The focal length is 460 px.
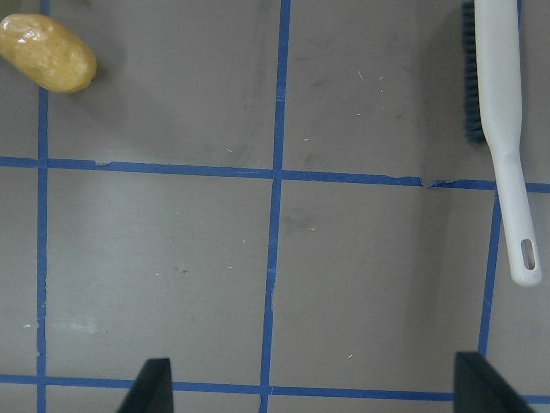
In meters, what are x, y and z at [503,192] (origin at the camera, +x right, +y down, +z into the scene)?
(0.208, -0.013, 0.422)

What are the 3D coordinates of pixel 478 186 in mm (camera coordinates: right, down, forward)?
(215, -21, 491)

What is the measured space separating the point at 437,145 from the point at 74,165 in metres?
0.378

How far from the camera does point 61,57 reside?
41.5 centimetres

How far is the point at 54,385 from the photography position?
50.9 cm

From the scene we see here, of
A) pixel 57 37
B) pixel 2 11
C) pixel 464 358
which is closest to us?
pixel 464 358

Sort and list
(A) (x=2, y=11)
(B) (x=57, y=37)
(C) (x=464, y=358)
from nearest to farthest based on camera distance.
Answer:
(C) (x=464, y=358) < (B) (x=57, y=37) < (A) (x=2, y=11)

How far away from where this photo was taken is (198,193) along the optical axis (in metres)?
0.486

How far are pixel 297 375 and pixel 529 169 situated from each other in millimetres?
332

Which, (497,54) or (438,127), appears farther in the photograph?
(438,127)

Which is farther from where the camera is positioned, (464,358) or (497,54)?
(497,54)

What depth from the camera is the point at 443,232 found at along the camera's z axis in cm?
49.6

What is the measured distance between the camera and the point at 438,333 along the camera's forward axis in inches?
20.07

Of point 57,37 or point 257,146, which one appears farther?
point 257,146

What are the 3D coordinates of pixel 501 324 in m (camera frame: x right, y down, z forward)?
(0.248, 0.129, 0.510)

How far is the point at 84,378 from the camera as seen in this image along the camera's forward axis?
50.9 cm

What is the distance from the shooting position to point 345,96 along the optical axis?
0.477 meters

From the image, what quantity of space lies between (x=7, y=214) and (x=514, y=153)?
0.506 m

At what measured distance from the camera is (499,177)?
42.8cm

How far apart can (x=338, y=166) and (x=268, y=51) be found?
13.8cm

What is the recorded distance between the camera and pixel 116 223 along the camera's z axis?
19.22 inches

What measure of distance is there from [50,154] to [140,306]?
7.27 inches

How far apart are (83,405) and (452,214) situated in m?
0.451
